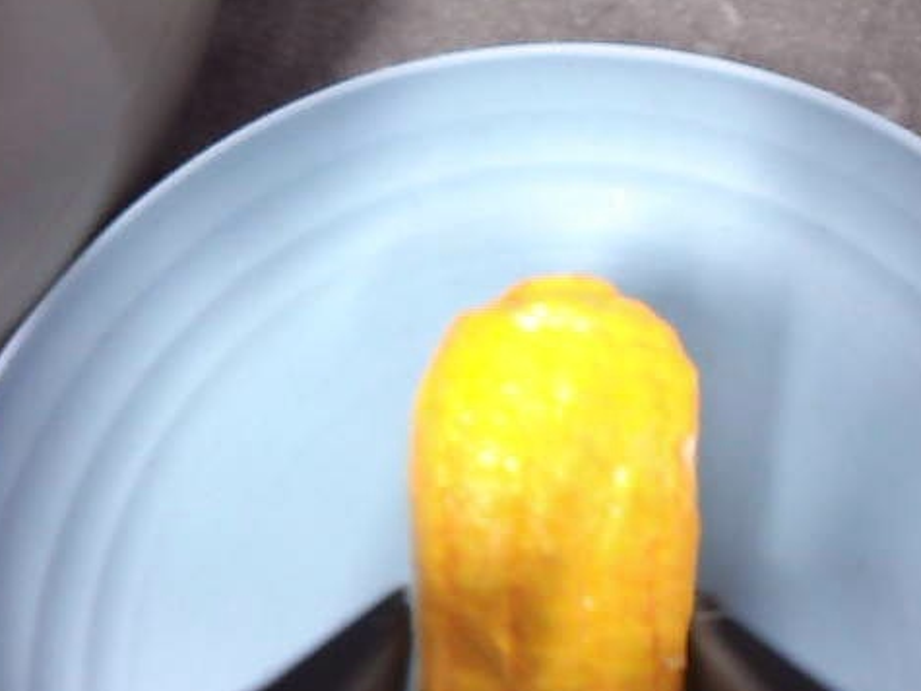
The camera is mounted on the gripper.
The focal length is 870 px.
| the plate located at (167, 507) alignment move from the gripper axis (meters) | left: 0.068, up: 0.004 |
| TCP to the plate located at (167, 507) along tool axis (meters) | 0.027 |
